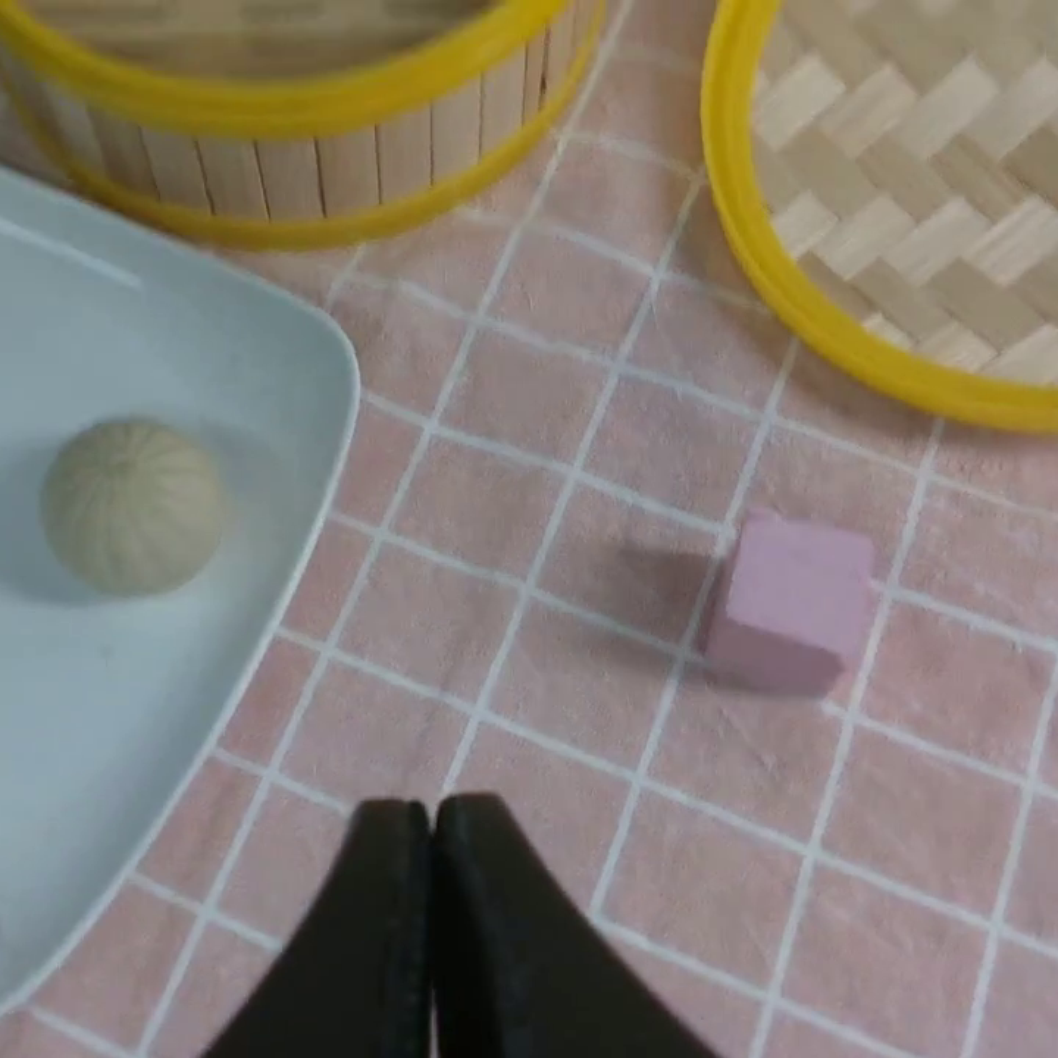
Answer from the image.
To place the basket at 272,122 at the horizontal centre of the image, should we move it left or right? right
The basket at 272,122 is fixed in place; which horizontal direction should the pink cube at 788,629 be shifted to reach it? left
Does the pink cube at 788,629 have a width smaller than 20 mm? no
The basket at 272,122 remains still. In the picture, must the pink cube at 788,629 travel down or up to get to it? up
